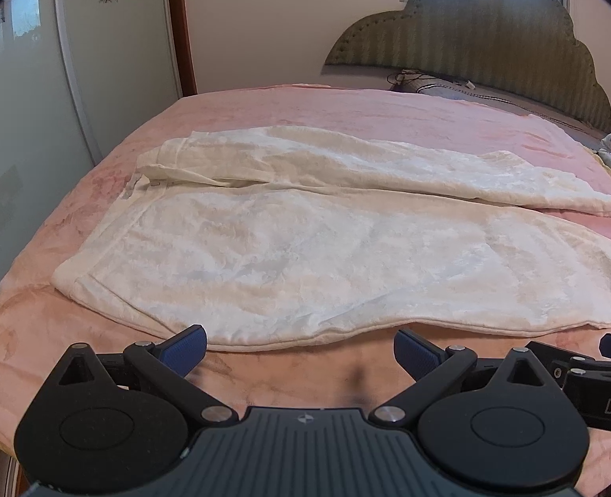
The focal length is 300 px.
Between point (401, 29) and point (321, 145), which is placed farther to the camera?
point (401, 29)

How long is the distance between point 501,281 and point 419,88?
3.643 feet

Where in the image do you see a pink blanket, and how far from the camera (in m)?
(347, 112), 0.565 m

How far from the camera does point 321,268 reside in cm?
25.0

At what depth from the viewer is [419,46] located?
1.135 metres

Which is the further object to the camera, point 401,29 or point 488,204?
point 401,29

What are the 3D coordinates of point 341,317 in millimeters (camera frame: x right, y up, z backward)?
(25, -49, -204)

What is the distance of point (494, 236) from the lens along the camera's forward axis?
282 mm

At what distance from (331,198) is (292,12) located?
1354 millimetres

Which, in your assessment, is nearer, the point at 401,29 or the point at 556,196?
the point at 556,196

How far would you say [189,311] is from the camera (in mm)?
220

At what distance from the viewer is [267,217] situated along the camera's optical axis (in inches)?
11.72

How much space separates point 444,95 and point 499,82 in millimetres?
672

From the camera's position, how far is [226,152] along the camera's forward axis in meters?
0.375

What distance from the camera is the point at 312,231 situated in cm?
28.3

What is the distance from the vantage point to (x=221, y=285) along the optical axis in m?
0.234

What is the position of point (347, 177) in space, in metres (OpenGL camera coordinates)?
(0.049, 0.082, -0.335)

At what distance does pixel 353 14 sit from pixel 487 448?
1591 mm
